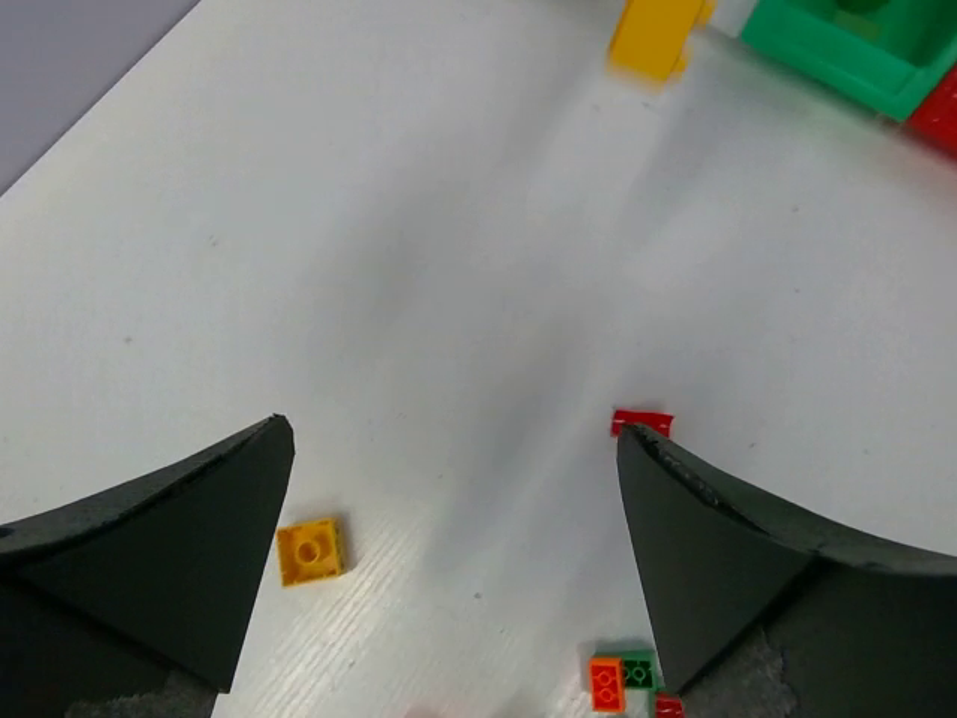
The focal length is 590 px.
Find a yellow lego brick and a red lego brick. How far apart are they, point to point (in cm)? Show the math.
Yellow lego brick: pixel (310, 546), depth ≈ 32.3 cm
Red lego brick: pixel (606, 676), depth ≈ 30.3 cm
Gap in the image plane ≈ 17.2 cm
Depth gap = 32.3 − 30.3 = 2.0 cm
Straight-line distance = √(gap in the image plane² + depth gap²) = √(17.2² + 2.0²) = 17.3 cm
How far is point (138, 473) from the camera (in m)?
0.351
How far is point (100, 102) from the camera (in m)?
0.415
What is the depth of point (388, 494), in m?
0.346
